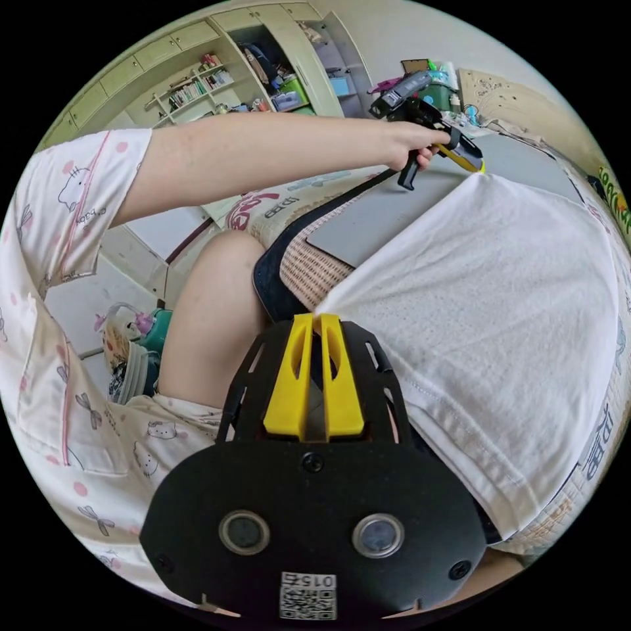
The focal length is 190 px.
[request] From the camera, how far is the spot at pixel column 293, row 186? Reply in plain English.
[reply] The distance from the camera to the spot at pixel column 293, row 186 is 0.99 metres.
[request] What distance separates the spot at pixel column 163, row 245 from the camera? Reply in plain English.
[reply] The z-distance from the camera to the spot at pixel column 163, row 245 is 3.87 metres.
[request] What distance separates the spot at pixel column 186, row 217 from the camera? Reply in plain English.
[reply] Measured from the camera, the spot at pixel column 186, row 217 is 3.82 metres away.
